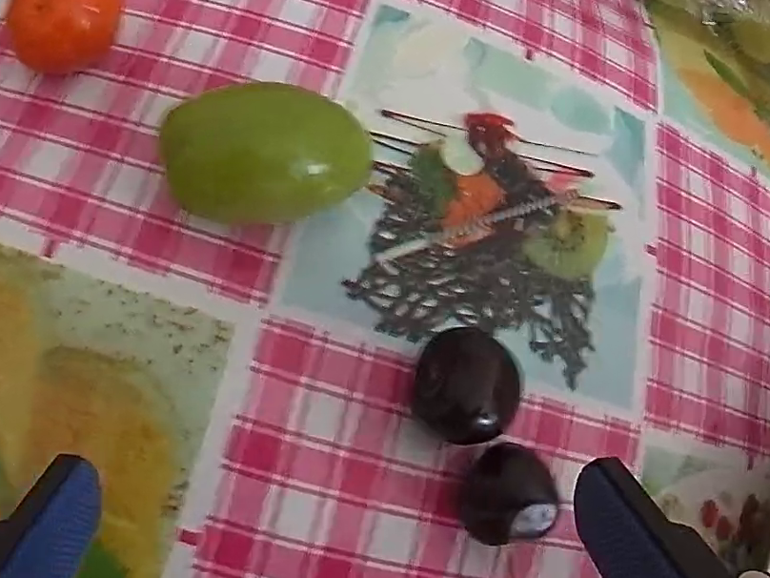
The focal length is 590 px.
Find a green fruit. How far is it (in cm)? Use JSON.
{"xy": [253, 151], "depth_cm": 13.4}
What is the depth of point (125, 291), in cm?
14.8
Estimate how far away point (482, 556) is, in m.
0.15
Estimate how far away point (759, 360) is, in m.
0.19
